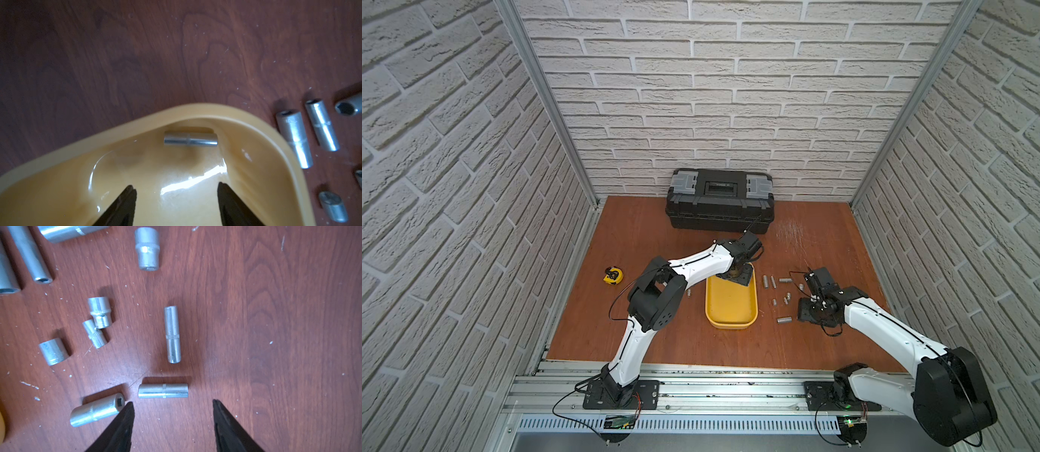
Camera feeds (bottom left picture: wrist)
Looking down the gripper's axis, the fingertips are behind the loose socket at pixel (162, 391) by 2.0 cm.
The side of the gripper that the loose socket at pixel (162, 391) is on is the left.
